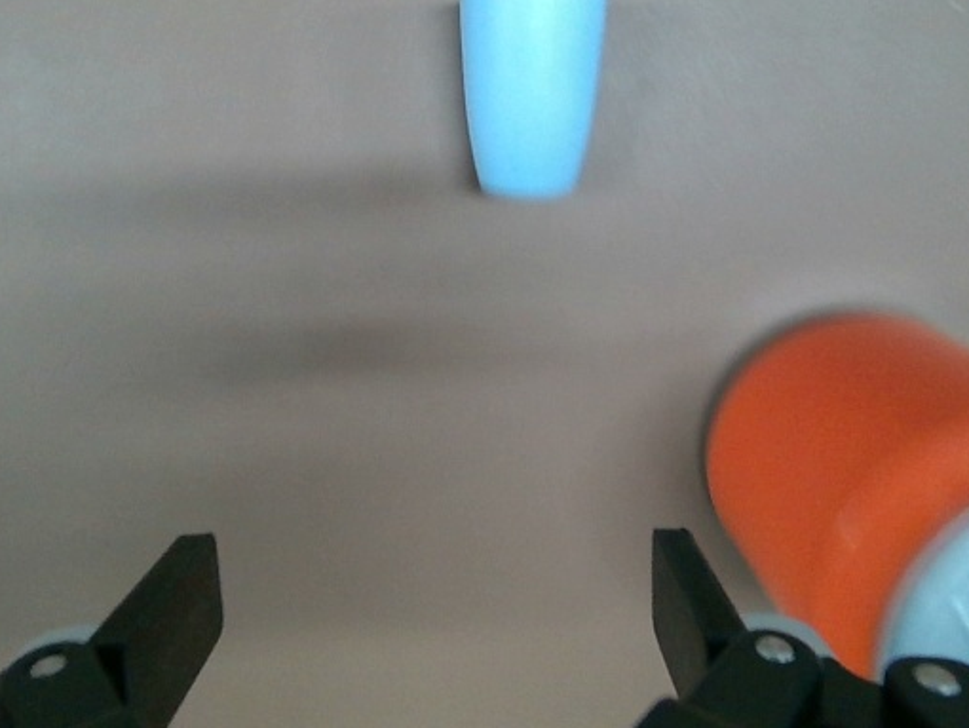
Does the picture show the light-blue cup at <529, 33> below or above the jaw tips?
above
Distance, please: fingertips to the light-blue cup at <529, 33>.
10.3 in
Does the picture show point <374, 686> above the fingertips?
no
